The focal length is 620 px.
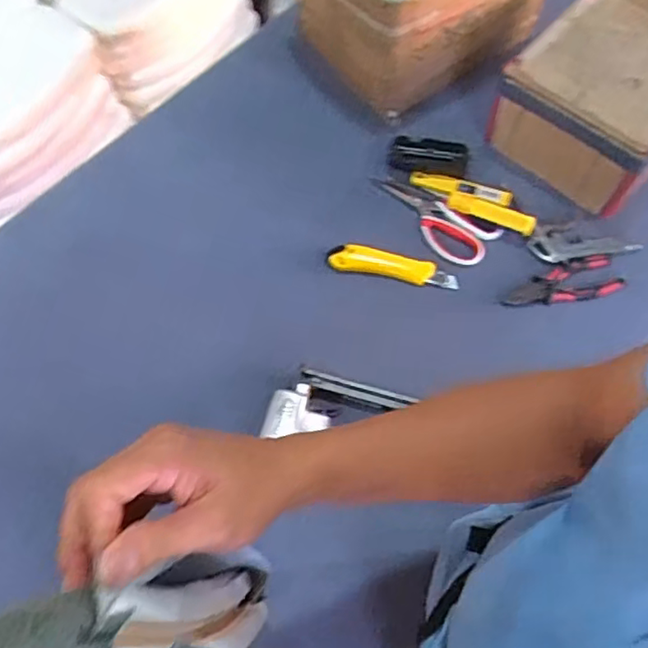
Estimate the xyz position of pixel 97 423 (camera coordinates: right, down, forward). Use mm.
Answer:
(-289, 126, 786)

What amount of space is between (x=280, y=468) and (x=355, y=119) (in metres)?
0.669

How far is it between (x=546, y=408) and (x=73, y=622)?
11.63 inches

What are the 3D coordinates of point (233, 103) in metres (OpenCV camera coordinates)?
(-0.133, -0.326, 0.910)

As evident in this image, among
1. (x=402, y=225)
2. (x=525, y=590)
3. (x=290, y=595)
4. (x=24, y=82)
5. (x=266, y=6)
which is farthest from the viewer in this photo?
(x=266, y=6)

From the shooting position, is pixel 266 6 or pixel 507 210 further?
pixel 266 6

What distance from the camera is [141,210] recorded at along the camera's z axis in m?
0.844

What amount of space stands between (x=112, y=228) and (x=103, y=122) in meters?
0.637

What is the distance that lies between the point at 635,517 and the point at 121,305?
2.080 ft

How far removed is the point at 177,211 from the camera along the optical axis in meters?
0.855

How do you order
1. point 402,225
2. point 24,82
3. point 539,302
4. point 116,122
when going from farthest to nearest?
point 24,82
point 116,122
point 402,225
point 539,302

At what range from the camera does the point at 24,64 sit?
1.590 meters

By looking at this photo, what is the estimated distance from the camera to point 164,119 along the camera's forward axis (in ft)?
2.856

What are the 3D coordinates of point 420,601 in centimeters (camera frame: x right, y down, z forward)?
(10.3, 29.6, 65.7)

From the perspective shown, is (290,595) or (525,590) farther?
(290,595)

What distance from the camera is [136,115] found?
161.2cm

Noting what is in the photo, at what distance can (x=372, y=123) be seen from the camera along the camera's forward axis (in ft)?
2.909

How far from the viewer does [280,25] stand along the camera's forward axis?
962 millimetres

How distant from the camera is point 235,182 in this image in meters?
0.880

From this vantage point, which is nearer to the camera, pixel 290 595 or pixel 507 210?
pixel 290 595

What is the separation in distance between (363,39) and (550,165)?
295mm

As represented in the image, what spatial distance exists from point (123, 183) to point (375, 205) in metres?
0.349

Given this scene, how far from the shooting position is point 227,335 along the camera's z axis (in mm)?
789
